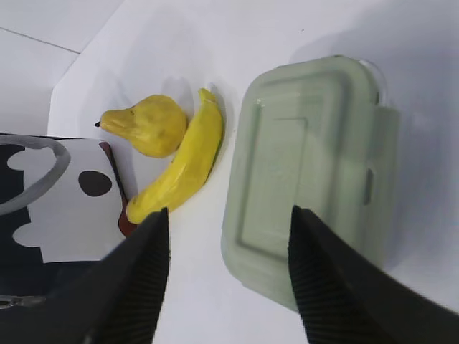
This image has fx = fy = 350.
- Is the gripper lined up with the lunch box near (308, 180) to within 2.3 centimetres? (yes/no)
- No
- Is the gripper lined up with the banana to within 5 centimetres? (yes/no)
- No
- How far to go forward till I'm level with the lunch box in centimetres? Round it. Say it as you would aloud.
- Seven centimetres
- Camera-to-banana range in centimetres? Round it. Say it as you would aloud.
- Thirty-four centimetres
